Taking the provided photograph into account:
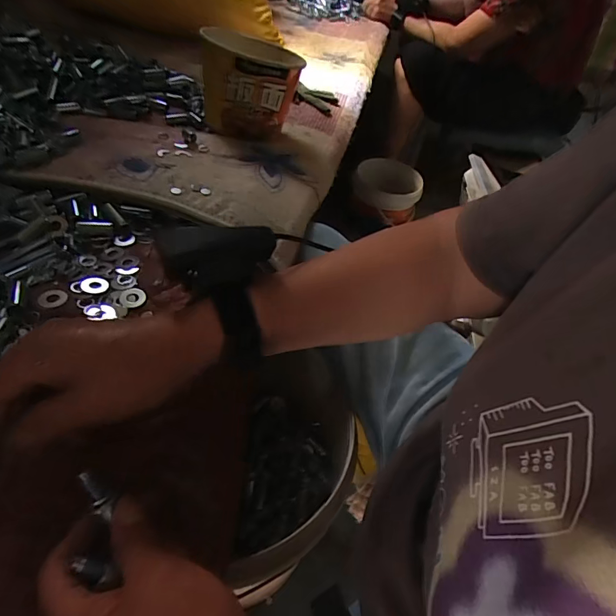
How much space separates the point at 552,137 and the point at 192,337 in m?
1.55

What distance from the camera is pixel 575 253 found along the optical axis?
214 mm

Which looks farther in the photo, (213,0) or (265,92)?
(213,0)

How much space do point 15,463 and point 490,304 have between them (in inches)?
13.02

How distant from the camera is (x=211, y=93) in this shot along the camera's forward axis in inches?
22.41

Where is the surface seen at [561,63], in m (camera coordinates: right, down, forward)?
(0.716, -0.691, 1.168)

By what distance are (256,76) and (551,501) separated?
0.55m

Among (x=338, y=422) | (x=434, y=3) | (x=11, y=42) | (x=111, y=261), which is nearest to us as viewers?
(x=111, y=261)

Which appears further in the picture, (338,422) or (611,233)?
(338,422)

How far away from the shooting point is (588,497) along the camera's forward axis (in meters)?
0.16

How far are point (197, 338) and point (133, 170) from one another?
0.32 metres

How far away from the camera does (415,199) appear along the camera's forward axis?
1.21 meters

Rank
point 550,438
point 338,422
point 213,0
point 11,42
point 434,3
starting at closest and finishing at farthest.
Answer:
point 550,438, point 338,422, point 11,42, point 213,0, point 434,3

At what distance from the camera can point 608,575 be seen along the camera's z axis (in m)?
0.14

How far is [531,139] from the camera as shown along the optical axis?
1352 millimetres

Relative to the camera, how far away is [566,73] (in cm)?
123.0

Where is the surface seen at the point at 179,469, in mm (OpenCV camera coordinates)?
(-95, 119, 305)

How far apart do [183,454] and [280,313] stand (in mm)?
141

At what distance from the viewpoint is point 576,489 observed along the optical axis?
0.17 metres

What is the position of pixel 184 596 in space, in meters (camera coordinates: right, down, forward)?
(-0.059, 0.139, 0.196)

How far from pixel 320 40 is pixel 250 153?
26.91 inches

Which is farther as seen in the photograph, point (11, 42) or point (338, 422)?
point (11, 42)

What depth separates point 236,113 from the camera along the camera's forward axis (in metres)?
0.57
